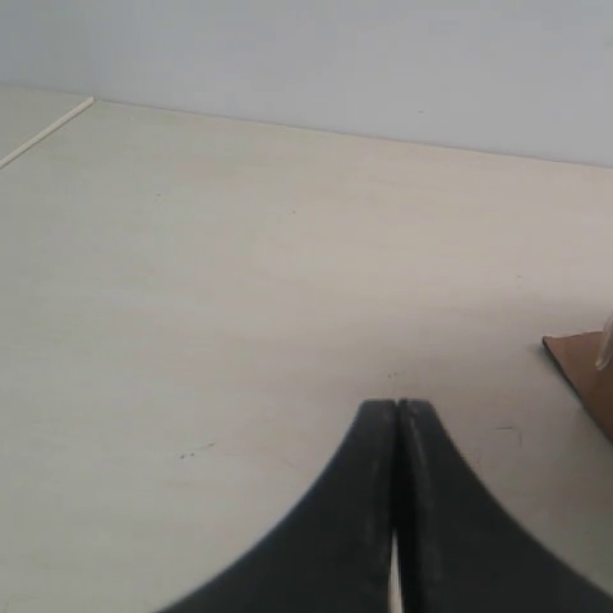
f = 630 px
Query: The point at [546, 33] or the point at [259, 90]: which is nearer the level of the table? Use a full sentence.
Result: The one that's lower is the point at [259, 90].
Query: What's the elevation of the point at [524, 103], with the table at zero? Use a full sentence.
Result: Relative to the table, the height of the point at [524, 103] is 5.5 centimetres.
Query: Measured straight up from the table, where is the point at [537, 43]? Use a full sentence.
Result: Measured up from the table, the point at [537, 43] is at 11.3 centimetres.
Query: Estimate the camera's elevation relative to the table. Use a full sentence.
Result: The lens's height over the table is 25.7 centimetres.
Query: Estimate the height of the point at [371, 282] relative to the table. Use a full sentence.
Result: The point at [371, 282] is 0.0 centimetres above the table.
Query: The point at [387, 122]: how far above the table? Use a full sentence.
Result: Relative to the table, the height of the point at [387, 122] is 1.7 centimetres.
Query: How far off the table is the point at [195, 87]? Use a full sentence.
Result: The point at [195, 87] is 2.7 centimetres above the table.
